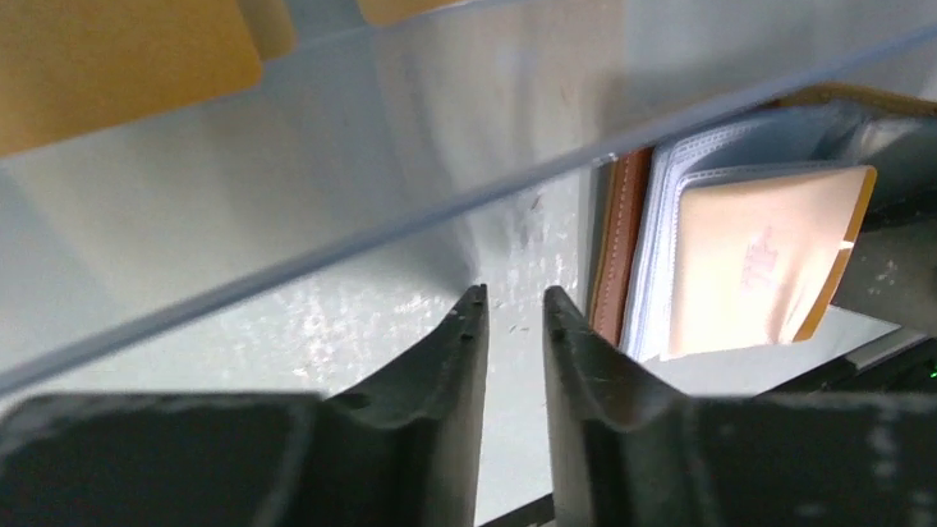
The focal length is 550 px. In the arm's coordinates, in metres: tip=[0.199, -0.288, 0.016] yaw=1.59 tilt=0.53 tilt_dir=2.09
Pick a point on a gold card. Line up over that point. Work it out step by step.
Gold card: pixel (766, 229)
Going straight down, the gripper lands at: (502, 283)
Offset right in the picture: about 0.077 m
Offset up in the picture: about 0.008 m
Picture right, in the arm's axes = (cos(yaw), sin(yaw)) = (cos(1.59), sin(1.59)) = (-0.019, 1.000)
Picture up, in the arm's axes = (-sin(yaw), cos(yaw)) = (-1.000, -0.019)
Move = offset right * picture right + offset up * picture up = 0.077 * (-0.019, 1.000) + 0.008 * (-1.000, -0.019) = (-0.009, 0.077) m
Goal = tip + move = (0.199, -0.288) + (-0.009, 0.077) = (0.190, -0.211) m
Length of the move = sqrt((-0.009)^2 + 0.077^2) = 0.078 m
Lined up already (within 0.02 m)? 0.078 >= 0.02, so no
